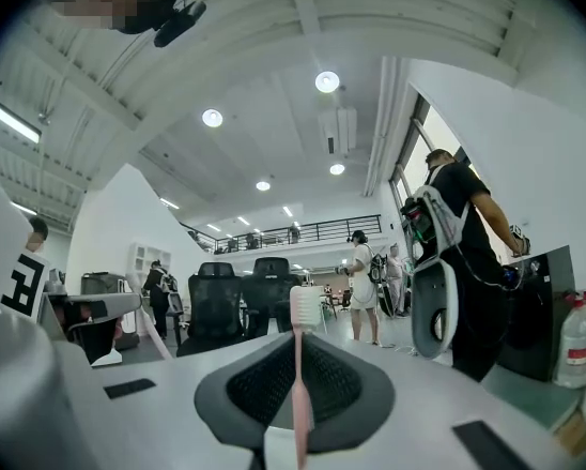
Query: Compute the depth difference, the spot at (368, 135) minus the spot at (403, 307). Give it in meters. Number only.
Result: 0.87
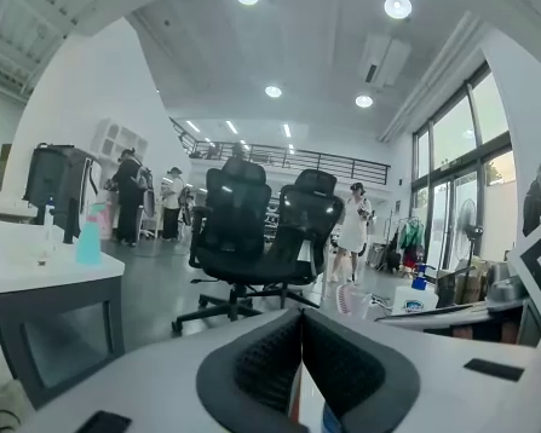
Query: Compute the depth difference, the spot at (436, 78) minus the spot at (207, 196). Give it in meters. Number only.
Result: 1.36
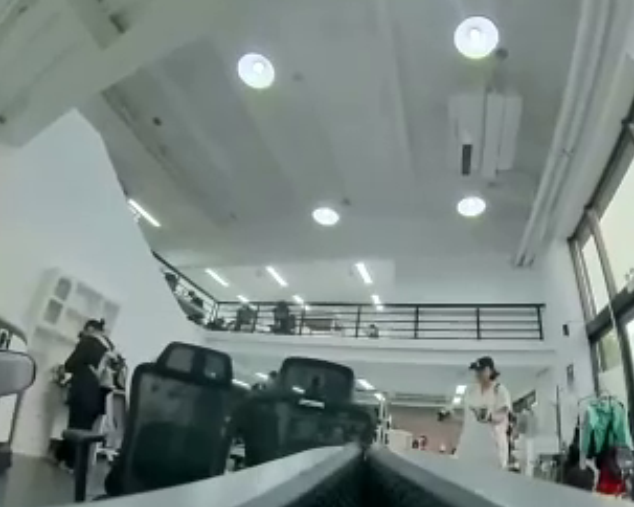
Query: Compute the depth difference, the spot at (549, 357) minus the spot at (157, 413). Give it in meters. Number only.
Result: 3.40
